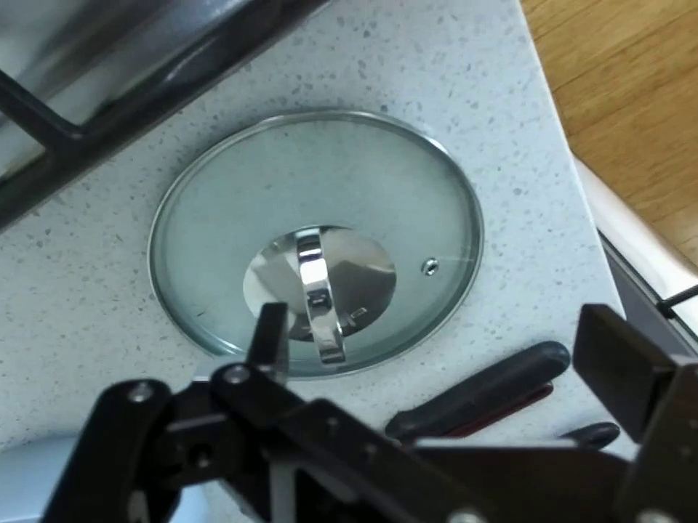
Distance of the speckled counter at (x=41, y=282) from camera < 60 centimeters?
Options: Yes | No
Yes
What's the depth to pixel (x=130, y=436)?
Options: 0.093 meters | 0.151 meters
0.093 meters
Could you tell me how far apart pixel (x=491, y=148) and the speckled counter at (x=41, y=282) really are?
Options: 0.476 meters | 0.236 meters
0.236 meters
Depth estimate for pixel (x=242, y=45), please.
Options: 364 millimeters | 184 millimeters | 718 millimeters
184 millimeters
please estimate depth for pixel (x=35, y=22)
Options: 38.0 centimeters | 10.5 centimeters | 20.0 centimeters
20.0 centimeters
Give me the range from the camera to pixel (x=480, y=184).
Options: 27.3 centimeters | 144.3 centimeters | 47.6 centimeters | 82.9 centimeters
27.3 centimeters
